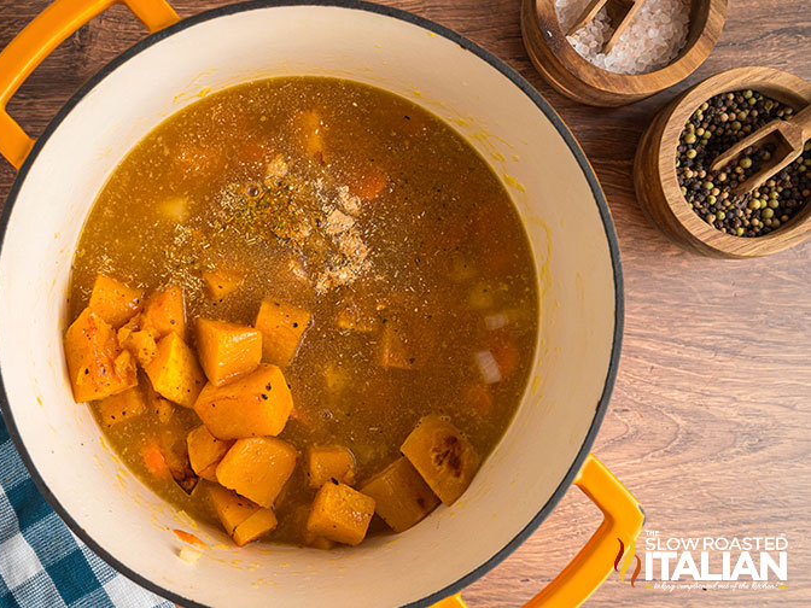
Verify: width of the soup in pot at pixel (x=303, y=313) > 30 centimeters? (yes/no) No.
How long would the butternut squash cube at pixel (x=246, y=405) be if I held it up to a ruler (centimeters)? 4.5 centimeters or so.
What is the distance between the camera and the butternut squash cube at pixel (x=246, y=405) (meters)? I'd say 0.452 meters.
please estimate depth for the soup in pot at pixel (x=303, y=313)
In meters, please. 0.472 meters from the camera.
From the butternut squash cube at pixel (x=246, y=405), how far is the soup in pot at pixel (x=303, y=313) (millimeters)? Straight line: 54 millimeters.
